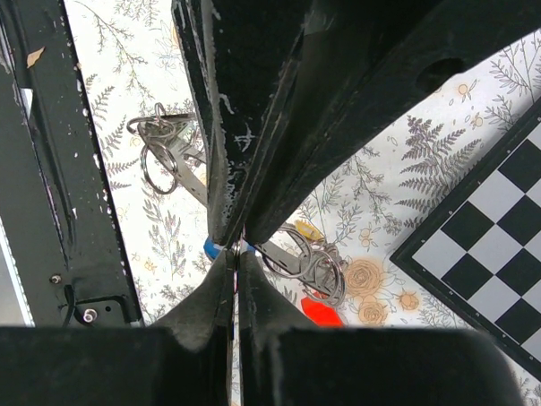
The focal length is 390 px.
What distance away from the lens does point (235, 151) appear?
0.090 m

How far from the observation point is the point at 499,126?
375 millimetres

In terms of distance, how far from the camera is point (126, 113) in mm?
367

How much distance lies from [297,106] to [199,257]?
0.317 meters

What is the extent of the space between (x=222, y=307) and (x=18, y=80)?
1.262 feet

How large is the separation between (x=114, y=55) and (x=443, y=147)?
0.323 meters

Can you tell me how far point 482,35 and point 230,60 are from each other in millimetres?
42

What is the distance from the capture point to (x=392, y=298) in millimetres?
407

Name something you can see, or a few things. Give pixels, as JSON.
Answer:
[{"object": "blue tag", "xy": [212, 249]}]

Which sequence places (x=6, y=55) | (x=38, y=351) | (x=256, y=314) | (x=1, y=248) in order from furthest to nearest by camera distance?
1. (x=1, y=248)
2. (x=6, y=55)
3. (x=256, y=314)
4. (x=38, y=351)

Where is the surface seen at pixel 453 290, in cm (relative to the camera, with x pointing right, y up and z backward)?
(17.5, -8.5, -38.4)

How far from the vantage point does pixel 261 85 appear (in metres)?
0.074

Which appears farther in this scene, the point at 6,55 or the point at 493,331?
the point at 493,331

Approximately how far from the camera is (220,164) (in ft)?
0.311

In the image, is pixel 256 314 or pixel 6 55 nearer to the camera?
pixel 256 314

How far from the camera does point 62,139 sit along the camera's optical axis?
14.56 inches

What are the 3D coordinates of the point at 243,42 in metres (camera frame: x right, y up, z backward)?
(-0.005, 0.027, -0.065)

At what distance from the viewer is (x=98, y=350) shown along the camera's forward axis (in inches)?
1.23
